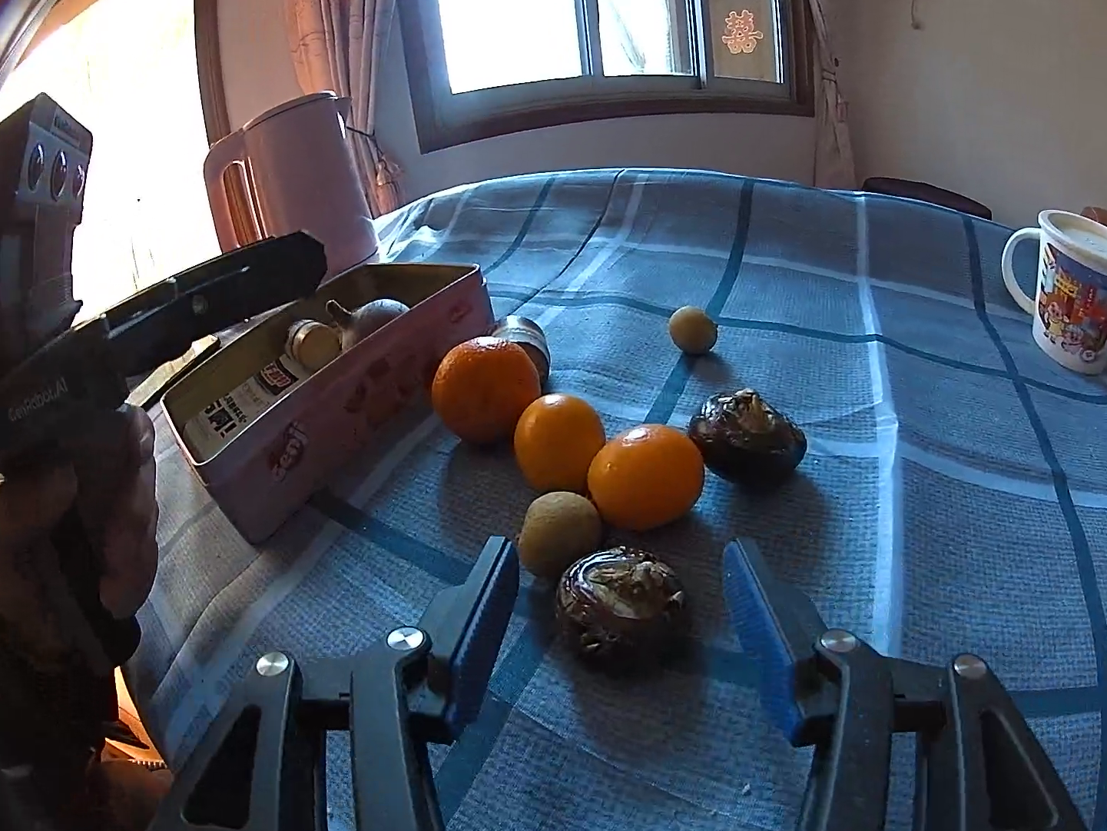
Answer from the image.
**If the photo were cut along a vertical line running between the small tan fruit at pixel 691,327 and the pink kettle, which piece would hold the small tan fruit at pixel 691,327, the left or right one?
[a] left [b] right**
[b]

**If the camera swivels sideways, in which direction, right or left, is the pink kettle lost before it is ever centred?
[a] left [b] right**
[b]

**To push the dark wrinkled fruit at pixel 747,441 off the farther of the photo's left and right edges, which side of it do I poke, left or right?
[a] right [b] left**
[a]

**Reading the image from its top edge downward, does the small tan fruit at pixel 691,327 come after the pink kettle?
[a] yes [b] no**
[a]

